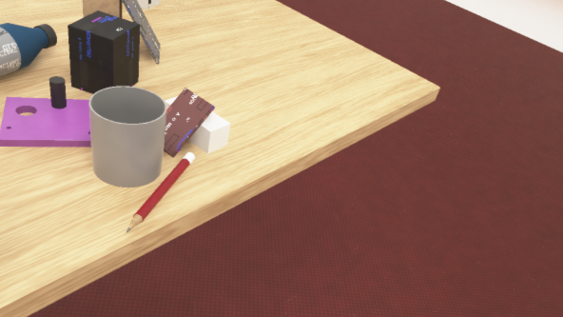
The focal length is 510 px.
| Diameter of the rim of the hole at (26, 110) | 2 cm |
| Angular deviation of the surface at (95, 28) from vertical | 89° |
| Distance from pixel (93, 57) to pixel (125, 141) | 19 cm |
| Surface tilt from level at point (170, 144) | 39° |
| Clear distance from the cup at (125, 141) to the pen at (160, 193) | 1 cm |
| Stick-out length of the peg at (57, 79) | 3 cm |
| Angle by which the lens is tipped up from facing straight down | 56° |
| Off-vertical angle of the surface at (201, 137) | 0° |
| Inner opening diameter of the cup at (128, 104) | 7 cm |
